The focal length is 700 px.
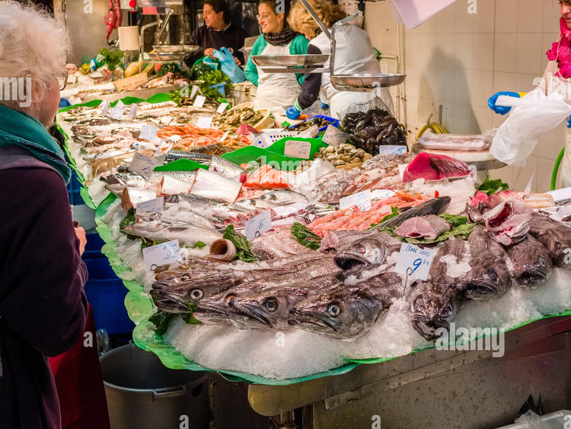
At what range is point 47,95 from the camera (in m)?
2.19

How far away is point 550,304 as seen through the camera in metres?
2.37

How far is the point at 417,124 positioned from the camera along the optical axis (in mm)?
7315

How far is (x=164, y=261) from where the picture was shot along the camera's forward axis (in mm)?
2717

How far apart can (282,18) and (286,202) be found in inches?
143

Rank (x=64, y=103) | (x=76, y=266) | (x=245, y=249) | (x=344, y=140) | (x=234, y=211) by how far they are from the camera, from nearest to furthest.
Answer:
(x=76, y=266) < (x=245, y=249) < (x=234, y=211) < (x=344, y=140) < (x=64, y=103)

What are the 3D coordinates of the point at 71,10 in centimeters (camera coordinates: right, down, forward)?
(-426, -405, 1389)

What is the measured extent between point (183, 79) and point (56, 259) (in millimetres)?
6736

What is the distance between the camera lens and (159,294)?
2287 millimetres

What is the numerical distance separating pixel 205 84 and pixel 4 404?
5.89 metres

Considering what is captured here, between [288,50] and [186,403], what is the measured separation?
13.9ft

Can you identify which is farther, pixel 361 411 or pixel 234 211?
pixel 234 211

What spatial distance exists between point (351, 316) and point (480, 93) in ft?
14.9

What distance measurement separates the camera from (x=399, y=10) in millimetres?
4683

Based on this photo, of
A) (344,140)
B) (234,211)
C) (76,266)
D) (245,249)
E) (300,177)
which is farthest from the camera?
(344,140)

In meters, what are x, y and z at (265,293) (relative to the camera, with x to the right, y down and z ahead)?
(-0.06, 0.24, 2.17)

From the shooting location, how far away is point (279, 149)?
15.3 ft

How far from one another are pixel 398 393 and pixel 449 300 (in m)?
0.39

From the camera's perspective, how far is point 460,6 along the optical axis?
6204mm

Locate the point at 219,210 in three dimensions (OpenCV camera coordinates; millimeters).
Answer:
(-317, -22, 3393)

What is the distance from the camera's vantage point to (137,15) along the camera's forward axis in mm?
14277

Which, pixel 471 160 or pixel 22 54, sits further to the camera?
pixel 471 160

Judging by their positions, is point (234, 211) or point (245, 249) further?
point (234, 211)
